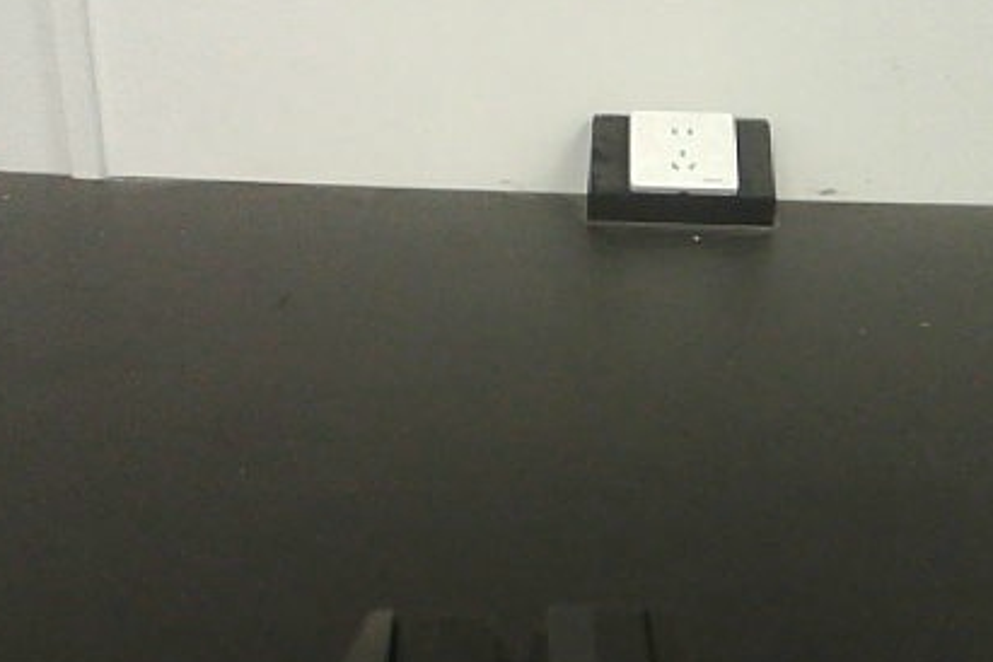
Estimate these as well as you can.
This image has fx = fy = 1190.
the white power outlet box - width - 8 cm.
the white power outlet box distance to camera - 94 cm.
